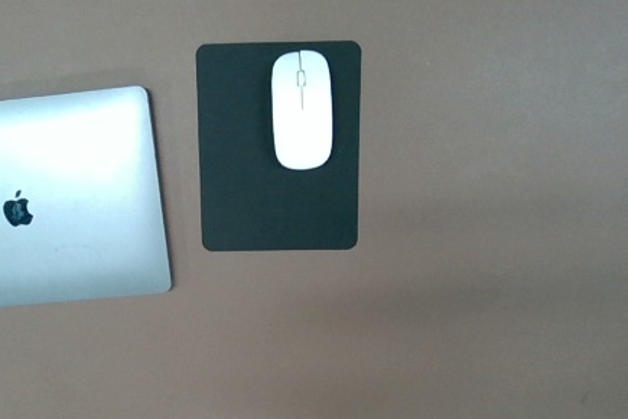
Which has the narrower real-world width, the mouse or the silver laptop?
mouse
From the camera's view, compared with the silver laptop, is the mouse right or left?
right
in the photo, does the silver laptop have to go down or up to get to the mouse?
up
